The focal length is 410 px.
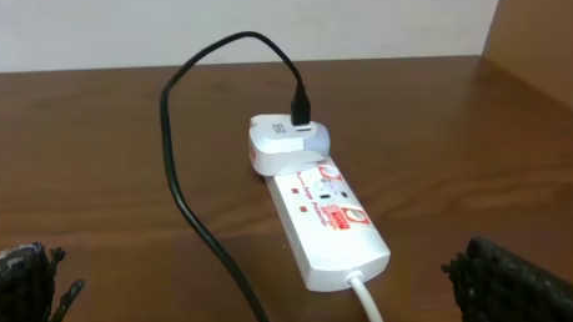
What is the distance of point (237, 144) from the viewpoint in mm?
440

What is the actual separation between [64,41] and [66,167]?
0.250 m

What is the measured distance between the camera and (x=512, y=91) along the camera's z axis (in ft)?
2.014

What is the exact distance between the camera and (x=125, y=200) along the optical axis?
35.1 cm

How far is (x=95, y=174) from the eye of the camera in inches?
14.82

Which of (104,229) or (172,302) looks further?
(104,229)

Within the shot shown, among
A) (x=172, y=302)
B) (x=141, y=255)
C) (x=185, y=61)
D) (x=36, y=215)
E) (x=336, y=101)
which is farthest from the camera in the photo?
(x=185, y=61)

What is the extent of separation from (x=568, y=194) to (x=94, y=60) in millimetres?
596

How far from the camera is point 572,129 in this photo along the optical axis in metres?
0.533

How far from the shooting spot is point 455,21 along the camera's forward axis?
2.255ft

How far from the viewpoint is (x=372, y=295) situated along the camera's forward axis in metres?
0.300

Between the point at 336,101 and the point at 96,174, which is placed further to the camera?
the point at 336,101

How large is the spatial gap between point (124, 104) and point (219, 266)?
0.284m

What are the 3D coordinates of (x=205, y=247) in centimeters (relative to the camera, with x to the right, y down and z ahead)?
(-6.4, 6.8, 31.7)

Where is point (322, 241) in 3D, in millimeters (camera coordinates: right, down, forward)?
(25, 57, 299)

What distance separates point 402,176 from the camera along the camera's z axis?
16.52 inches

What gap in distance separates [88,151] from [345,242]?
0.278 meters

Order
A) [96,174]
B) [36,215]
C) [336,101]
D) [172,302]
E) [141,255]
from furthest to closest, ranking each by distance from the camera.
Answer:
1. [336,101]
2. [96,174]
3. [36,215]
4. [141,255]
5. [172,302]

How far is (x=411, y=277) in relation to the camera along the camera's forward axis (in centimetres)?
31.7

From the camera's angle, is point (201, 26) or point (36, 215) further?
point (201, 26)

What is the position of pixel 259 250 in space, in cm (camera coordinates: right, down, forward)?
(-2.2, 6.9, 32.2)

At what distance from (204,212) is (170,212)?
0.029m

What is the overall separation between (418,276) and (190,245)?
0.175 metres
